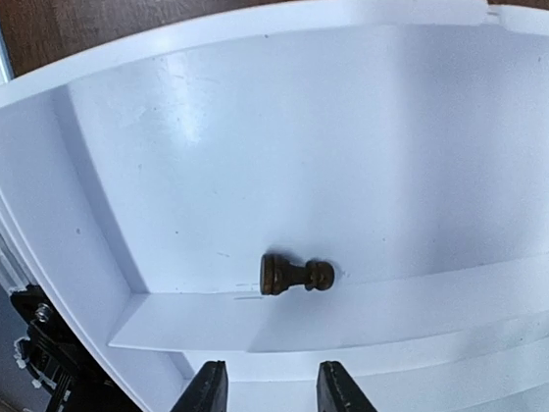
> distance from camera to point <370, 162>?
roughly 10.5 cm
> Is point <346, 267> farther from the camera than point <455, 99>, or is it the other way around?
point <346, 267>
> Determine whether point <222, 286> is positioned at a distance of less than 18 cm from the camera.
yes
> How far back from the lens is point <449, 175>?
roughly 10.5 cm
